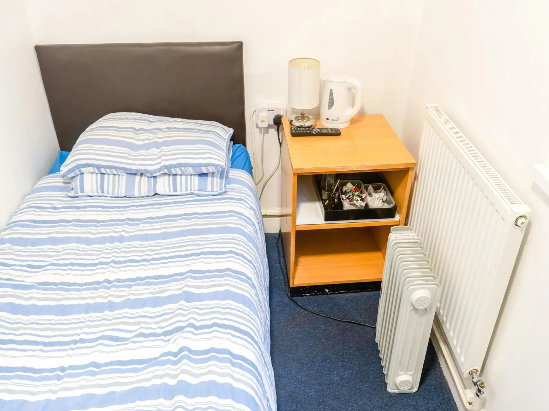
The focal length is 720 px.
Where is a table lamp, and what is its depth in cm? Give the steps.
Pixel: (303, 89)
Edges: (302, 126), (304, 58)
Span in pixels = sqrt((304 - 302)^2 + (126 - 58)^2) = 68 px
Real span ≈ 26.6 cm
Depth = focal length * real span / span in pixels = 720 * 26.6 / 68 = 281.6 cm
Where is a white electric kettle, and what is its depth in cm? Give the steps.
Pixel: (340, 101)
Edges: (331, 126), (348, 77)
Span in pixels = sqrt((348 - 331)^2 + (126 - 77)^2) = 52 px
Real span ≈ 20.9 cm
Depth = focal length * real span / span in pixels = 720 * 20.9 / 52 = 289.4 cm
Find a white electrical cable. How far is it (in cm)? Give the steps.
Pixel: (256, 151)
Edges: (252, 111), (259, 181)
Span in pixels = sqrt((259 - 252)^2 + (181 - 111)^2) = 70 px
Real span ≈ 31.4 cm
Depth = focal length * real span / span in pixels = 720 * 31.4 / 70 = 323.0 cm
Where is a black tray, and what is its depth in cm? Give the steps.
Pixel: (357, 212)
Edges: (319, 196), (396, 204)
Span in pixels = sqrt((396 - 319)^2 + (204 - 196)^2) = 77 px
Real span ≈ 30.2 cm
Depth = focal length * real span / span in pixels = 720 * 30.2 / 77 = 282.4 cm
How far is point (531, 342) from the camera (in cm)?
217.7
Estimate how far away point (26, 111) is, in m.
2.810
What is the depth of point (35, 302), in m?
2.313
